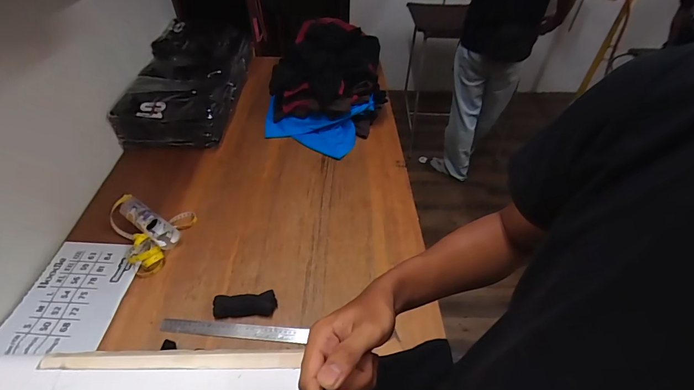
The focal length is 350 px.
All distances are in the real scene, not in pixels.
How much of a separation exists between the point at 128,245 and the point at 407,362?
0.704 metres

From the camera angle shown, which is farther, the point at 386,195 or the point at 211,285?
the point at 386,195

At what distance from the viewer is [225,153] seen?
112.9 centimetres

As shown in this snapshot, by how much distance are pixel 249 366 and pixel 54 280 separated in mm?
581

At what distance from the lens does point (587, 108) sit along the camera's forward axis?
1.077 feet

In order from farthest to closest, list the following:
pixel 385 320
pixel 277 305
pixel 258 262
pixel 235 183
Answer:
pixel 235 183 > pixel 258 262 > pixel 277 305 > pixel 385 320

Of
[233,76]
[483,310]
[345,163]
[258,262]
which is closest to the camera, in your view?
[483,310]

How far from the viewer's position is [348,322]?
0.320m

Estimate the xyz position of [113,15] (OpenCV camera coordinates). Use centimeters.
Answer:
(-74.5, -57.4, 111.6)

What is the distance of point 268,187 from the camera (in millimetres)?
1046

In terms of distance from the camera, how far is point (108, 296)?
771mm

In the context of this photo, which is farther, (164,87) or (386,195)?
(164,87)

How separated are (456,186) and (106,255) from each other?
186.8 centimetres

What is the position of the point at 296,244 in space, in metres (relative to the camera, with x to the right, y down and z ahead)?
(-0.128, 0.126, 0.892)

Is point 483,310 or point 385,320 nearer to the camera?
point 385,320

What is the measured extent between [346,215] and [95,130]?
0.800 m

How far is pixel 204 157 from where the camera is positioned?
1.127m

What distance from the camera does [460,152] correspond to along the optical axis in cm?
209.5

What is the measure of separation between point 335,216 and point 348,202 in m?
0.071

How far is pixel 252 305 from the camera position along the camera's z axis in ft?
2.437

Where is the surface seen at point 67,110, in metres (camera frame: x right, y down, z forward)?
(-0.789, -0.238, 0.987)

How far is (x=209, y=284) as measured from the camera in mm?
805

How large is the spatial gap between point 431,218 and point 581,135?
186.1 centimetres
